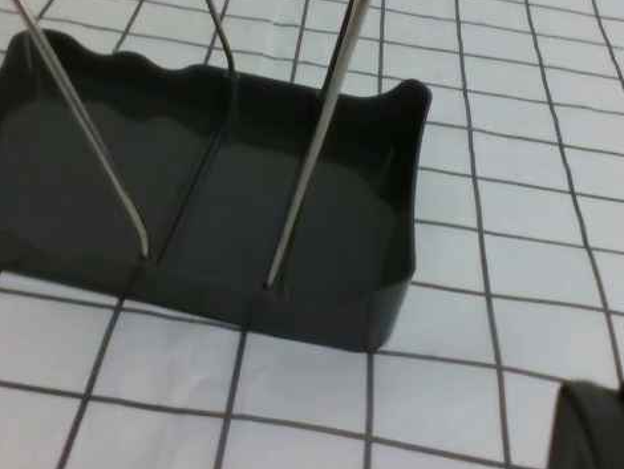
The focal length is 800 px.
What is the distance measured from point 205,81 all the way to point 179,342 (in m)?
0.16

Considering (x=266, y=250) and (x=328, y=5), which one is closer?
(x=266, y=250)

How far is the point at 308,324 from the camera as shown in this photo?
0.32 m

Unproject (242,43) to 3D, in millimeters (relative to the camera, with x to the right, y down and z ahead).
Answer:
(-42, -115, 475)

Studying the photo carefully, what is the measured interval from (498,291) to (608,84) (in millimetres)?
219

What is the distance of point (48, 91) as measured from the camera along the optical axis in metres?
0.41

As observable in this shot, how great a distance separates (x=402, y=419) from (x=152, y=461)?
97 mm

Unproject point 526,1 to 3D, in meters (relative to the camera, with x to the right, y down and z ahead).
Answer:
(0.153, -0.167, 0.578)

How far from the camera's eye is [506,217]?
1.346ft

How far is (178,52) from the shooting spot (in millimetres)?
455

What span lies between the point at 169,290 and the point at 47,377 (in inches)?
2.20

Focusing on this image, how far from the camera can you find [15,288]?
0.32 meters

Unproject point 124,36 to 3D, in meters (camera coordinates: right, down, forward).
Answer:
(-0.108, -0.114, 0.455)

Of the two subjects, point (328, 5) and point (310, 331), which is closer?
point (310, 331)

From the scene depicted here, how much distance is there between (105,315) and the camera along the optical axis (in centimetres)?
31.9

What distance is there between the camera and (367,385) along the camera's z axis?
1.051ft

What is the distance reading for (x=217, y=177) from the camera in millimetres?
388

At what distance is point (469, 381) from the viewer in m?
0.33

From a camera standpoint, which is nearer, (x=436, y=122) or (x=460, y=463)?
(x=460, y=463)

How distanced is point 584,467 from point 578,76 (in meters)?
0.48

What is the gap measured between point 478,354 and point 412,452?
0.06m
